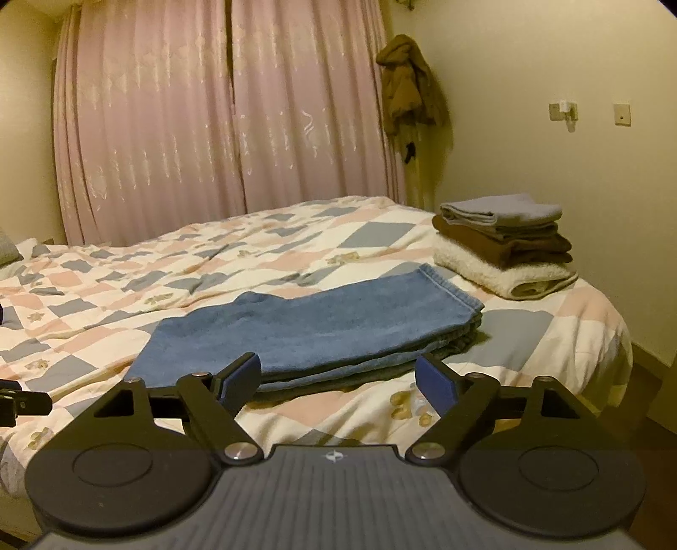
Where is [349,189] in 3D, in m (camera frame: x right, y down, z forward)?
(0.095, -0.712, 2.225)

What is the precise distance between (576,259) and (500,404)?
1638 mm

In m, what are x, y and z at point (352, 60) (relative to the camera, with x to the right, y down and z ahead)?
(0.116, -1.645, 1.868)

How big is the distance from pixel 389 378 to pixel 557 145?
1.541m

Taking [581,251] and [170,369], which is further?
[581,251]

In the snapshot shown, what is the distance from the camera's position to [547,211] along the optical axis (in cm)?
47.7

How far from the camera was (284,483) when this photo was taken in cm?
4.8

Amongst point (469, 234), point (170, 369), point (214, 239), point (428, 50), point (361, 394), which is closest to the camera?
point (361, 394)

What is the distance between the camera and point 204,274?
32.61 inches

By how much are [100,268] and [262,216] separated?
2.559 ft

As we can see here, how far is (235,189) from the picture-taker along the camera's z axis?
200.5 centimetres

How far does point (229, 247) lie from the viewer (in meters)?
1.028

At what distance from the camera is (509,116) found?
4.601 ft

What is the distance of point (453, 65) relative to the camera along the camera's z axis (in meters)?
1.666

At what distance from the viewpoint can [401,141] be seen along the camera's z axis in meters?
2.077

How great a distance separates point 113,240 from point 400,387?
7.752ft

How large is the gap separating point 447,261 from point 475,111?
1611 millimetres

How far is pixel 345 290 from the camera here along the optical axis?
48.1 cm

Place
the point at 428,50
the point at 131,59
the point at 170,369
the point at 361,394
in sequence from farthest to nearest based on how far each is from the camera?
the point at 428,50 → the point at 131,59 → the point at 170,369 → the point at 361,394

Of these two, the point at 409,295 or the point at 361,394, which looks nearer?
the point at 361,394

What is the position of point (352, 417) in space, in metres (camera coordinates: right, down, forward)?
(0.015, 0.128, 0.294)

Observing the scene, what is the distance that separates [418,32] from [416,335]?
2621 millimetres
